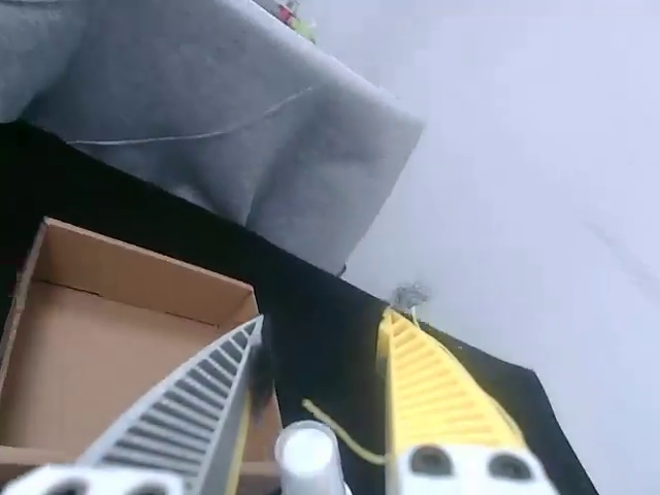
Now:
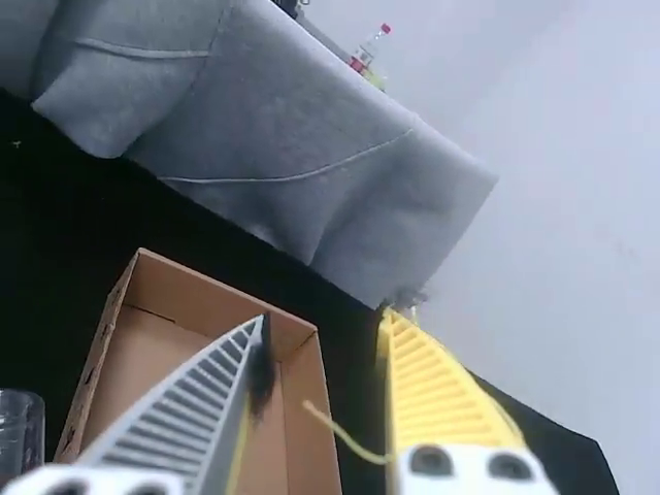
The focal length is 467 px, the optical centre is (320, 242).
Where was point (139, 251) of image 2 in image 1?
[46, 221]
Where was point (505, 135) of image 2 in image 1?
[436, 83]
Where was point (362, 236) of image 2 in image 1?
[295, 191]
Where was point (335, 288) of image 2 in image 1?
[272, 246]
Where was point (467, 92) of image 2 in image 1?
[397, 41]
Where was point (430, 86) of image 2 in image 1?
[361, 36]
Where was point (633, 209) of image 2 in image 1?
[558, 148]
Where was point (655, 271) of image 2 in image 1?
[579, 205]
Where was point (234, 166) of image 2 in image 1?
[148, 124]
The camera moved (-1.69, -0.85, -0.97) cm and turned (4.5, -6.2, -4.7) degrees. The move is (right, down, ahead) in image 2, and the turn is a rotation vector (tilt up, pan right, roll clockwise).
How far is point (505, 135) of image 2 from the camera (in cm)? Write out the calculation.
Same point in image 1: (436, 83)
Lens distortion: small
With the camera's turn undone = (436, 83) rotated by (-4.5, 6.2, 4.7) degrees = (499, 130)
Parallax in x = 499 - 505 = -6 px, too small to triangulate
Depth by eye ≈ 127.0 cm
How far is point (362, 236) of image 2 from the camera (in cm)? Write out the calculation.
Same point in image 1: (295, 191)
Lens distortion: small
With the camera's turn undone = (295, 191) rotated by (-4.5, 6.2, 4.7) degrees = (348, 228)
Parallax in x = 348 - 362 = -14 px
Pixels from centre = 348 - 320 = 28 px
Depth = (focal length · move right - pixels from centre · move ahead) / parallax = (467 · (-1.69) - 28 · (-0.97)) / (-14) = (-789.23 - (-27.16)) / (-14) = -762.07 / (-14) = 54.4 cm
